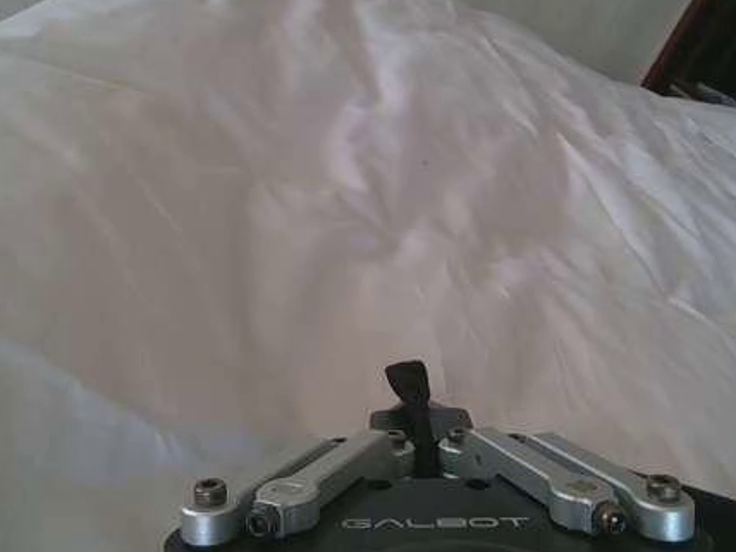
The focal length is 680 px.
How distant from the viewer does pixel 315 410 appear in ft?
0.83

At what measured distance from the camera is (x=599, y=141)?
808 millimetres

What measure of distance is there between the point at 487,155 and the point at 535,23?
10.383ft

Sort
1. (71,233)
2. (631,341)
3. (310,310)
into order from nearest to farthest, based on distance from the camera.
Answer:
(71,233), (310,310), (631,341)

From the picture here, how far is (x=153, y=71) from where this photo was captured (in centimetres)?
39.1

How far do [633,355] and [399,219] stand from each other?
0.509 ft

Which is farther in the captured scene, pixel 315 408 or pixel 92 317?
pixel 315 408

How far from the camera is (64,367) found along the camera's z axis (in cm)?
18.4

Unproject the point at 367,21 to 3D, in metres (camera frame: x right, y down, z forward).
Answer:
(-0.001, -0.316, 0.837)

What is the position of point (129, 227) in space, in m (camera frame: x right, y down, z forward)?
(-0.087, -0.018, 0.249)

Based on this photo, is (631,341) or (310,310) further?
(631,341)

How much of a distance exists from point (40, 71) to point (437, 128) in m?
0.33

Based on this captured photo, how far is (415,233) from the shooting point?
1.343ft

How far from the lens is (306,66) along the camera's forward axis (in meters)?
0.56

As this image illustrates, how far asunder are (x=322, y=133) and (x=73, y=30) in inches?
6.47

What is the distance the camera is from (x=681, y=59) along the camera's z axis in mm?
3402

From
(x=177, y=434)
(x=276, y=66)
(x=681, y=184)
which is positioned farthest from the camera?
(x=681, y=184)

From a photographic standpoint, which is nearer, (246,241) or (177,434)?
(177,434)

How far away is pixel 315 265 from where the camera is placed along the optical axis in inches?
12.93

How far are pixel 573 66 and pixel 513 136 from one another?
83.9 centimetres

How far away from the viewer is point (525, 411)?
292mm

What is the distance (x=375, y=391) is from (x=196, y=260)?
88mm

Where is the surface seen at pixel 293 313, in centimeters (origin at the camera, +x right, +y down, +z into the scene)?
(-3.2, 1.6, 29.1)
